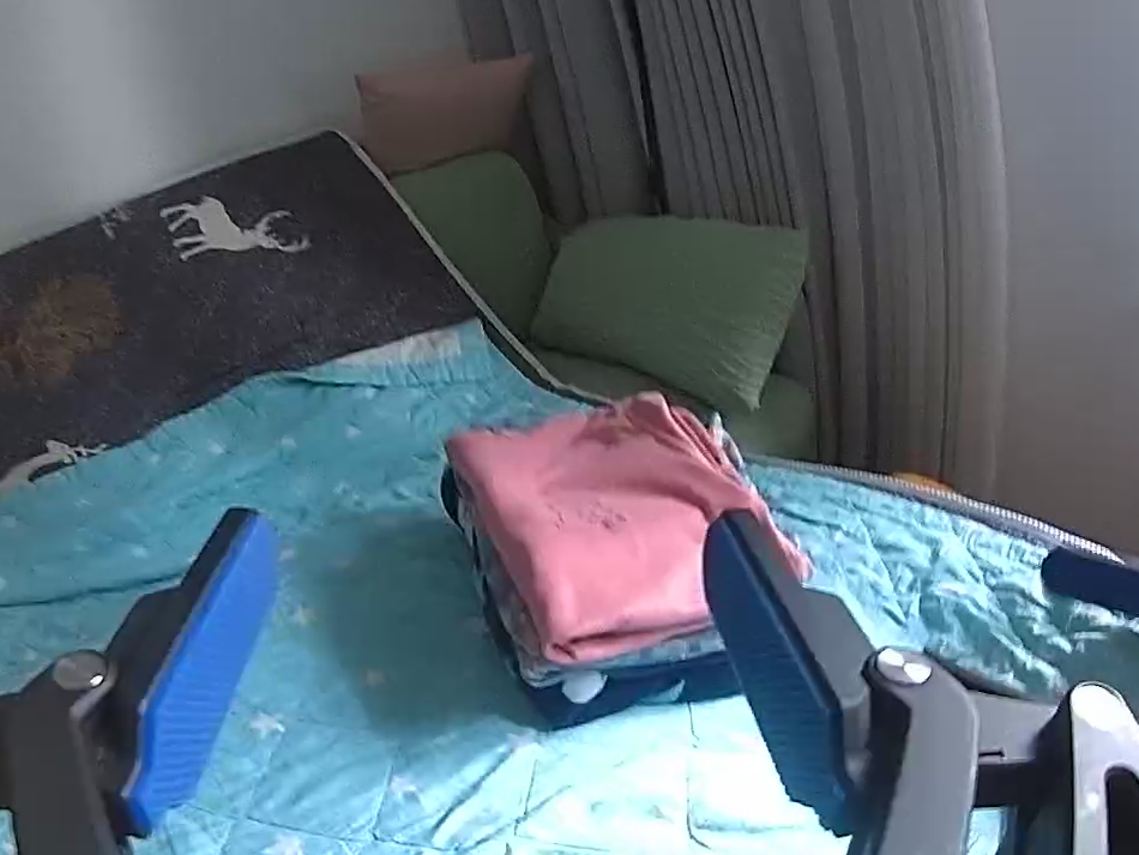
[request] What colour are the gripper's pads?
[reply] Blue
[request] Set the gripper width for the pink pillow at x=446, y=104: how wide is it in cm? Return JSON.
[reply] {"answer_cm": 20}
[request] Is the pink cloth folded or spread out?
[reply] The pink cloth is folded.
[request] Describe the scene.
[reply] A gripper with two jaws is held over a bed, facing a stack of cloth items with a pink one on top. The bed has a turquoise quilted cover with a star pattern and a dark blanket showing a white deer. Green and pinkish pillows sit in the far corner beside long grey curtains.
